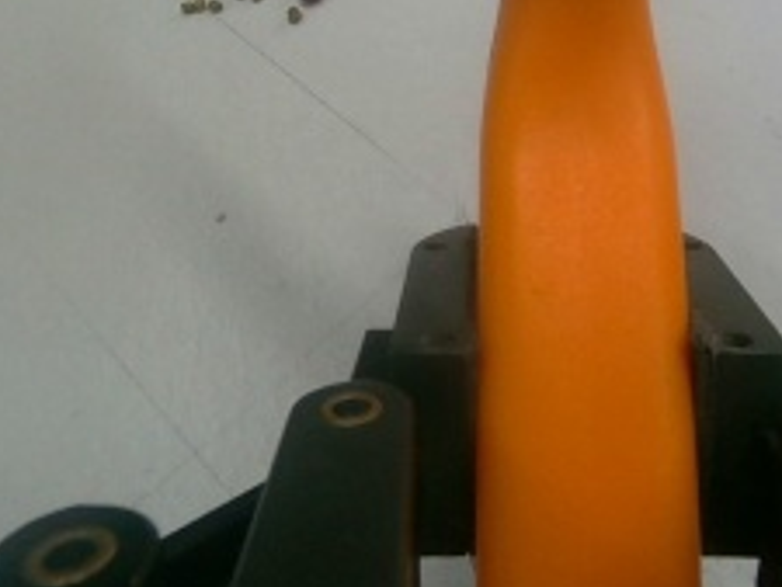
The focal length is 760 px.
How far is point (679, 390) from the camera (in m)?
0.078
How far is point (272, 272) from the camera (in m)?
0.206
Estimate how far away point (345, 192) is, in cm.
21.9
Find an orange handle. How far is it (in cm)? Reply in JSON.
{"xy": [589, 501], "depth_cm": 7.3}
